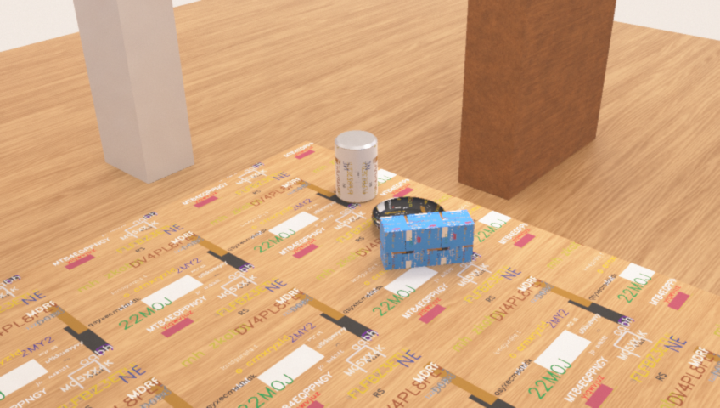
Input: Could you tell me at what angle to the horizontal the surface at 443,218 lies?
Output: 0 degrees.
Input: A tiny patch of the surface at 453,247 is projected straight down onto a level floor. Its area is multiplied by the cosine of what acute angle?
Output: 90 degrees.
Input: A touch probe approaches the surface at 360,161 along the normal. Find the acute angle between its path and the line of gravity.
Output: 90 degrees.
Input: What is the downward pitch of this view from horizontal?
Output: 30 degrees.
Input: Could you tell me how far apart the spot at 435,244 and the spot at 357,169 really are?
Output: 23 centimeters.
